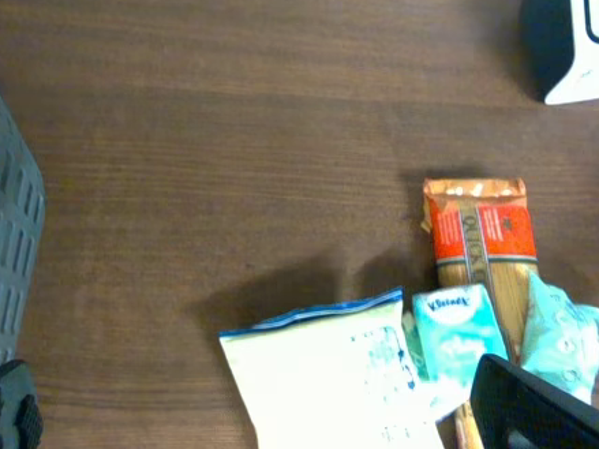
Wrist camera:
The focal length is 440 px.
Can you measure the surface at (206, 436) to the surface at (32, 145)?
277 millimeters.
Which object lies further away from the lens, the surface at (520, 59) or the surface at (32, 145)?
The surface at (520, 59).
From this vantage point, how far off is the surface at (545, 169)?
449 millimeters.
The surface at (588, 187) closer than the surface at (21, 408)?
Nope.
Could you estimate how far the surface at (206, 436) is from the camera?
324 millimeters.
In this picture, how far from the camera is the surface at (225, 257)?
364 millimeters.
